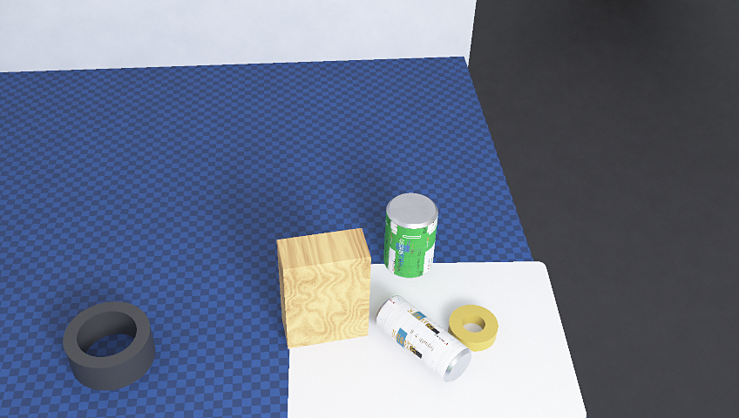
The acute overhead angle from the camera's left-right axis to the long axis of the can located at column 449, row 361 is 46 deg.
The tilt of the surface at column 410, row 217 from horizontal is 0 deg.
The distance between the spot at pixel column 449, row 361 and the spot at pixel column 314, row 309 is 18.7 cm.
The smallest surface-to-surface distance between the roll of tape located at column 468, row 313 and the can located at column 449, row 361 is 1.5 cm.
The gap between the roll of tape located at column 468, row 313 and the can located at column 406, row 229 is 8.7 cm.
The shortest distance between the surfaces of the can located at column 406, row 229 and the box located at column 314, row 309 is 7.8 cm.
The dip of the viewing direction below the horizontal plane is 43 deg.
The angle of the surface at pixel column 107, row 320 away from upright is 0 deg.
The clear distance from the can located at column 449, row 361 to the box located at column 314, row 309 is 1.0 cm.
